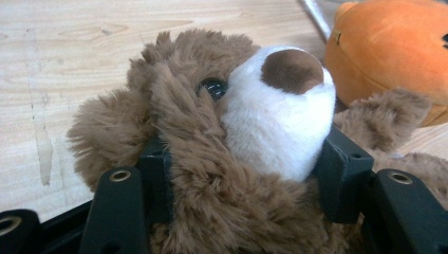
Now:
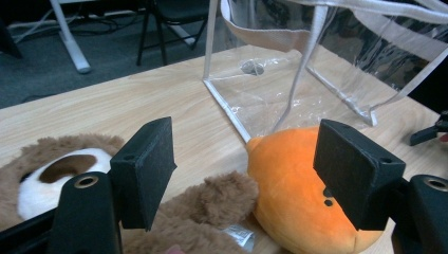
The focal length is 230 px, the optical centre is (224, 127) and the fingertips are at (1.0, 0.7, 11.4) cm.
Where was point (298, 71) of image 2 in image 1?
out of view
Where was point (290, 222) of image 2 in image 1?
[392, 64]
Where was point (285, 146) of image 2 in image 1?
[393, 3]
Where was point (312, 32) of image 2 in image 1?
out of view
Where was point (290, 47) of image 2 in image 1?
out of view
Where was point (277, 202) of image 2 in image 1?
[379, 46]
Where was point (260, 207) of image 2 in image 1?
[350, 58]
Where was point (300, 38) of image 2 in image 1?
out of view
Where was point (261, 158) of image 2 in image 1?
[358, 14]
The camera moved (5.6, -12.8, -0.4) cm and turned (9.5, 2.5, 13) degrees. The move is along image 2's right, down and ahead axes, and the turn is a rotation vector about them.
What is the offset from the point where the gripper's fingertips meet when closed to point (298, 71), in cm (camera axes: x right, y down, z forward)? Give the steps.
In image 1: out of view, so can't triangulate
Estimated depth ≈ 23.3 cm
Right of the camera = (x - centre x) · depth / focal length = (298 - 224) · 23.3 / 230 = 7.5 cm
Down from the camera = (y - centre y) · depth / focal length = (71 - 127) · 23.3 / 230 = -5.7 cm
From the fingertips = (right, down, depth) - fingertips = (7.5, -5.7, 23.3) - (1.0, 0.7, 11.4) = (6.5, -6.4, 11.9) cm
Between the fingers? no
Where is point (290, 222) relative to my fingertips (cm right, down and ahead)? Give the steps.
In image 1: (392, 64)
Lens distortion: small
Corrected for the turn = (392, 64) rotated by (-9.5, -2.5, -13) degrees = (358, 72)
Disparity in y = 72 - 222 = -150 px
Pixels from centre = 72 - 127 = -55 px
Depth = (focal length · move down - pixels from centre · move ahead) / disparity = (230 · (-12.8) - (-55) · (-0.4)) / (-150) = (-2944 - 22) / (-150) = -2966 / (-150) = 19.8 cm
Right of the camera = (x - centre x) · depth / focal length = (290 - 224) · 19.8 / 230 = 5.7 cm
Down from the camera = (y - centre y) · depth / focal length = (222 - 127) · 19.8 / 230 = 8.2 cm
From the fingertips = (right, down, depth) - fingertips = (5.7, 8.2, 19.8) - (1.0, 0.7, 11.4) = (4.7, 7.5, 8.4) cm
Between the fingers? no
